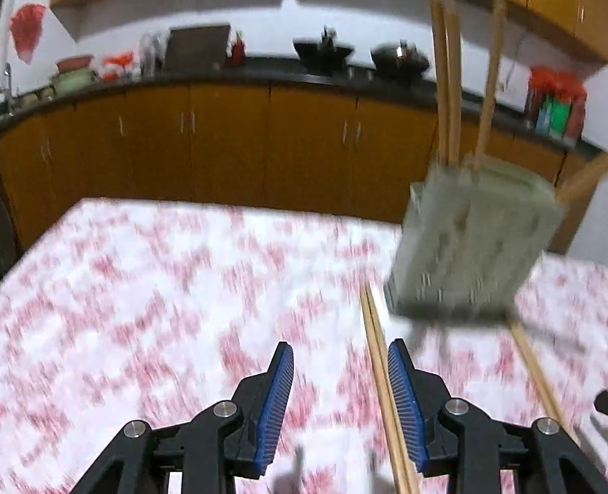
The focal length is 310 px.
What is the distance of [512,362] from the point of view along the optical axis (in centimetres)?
22.7

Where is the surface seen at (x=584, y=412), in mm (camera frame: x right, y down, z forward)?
(259, 152, 169)

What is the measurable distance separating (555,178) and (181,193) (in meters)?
2.04

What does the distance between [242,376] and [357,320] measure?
113 mm

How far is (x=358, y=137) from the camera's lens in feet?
4.36

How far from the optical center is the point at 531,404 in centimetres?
18.6

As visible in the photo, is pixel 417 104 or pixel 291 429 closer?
pixel 291 429

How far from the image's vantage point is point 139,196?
155.4cm

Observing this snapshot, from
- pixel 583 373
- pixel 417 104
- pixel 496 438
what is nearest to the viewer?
pixel 496 438

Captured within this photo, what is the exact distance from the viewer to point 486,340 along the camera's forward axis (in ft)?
0.82

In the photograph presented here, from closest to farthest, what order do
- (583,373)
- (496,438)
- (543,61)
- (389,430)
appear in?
(496,438) → (389,430) → (583,373) → (543,61)

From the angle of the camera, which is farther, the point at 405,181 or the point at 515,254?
the point at 405,181

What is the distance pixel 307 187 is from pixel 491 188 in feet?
4.34

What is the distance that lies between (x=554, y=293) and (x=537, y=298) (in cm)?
5.1

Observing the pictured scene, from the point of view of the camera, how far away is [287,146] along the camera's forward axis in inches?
54.25

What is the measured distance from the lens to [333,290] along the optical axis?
298 millimetres

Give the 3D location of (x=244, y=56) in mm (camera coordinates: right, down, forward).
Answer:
(-385, -1148, 1604)

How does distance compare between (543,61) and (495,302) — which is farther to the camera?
(543,61)

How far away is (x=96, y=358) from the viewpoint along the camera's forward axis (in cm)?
19.9

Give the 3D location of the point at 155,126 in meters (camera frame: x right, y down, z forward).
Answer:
(-0.749, -0.602, 1.340)

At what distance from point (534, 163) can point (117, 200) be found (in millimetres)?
2307

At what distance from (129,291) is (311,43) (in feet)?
4.70

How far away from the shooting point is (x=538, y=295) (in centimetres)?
31.9
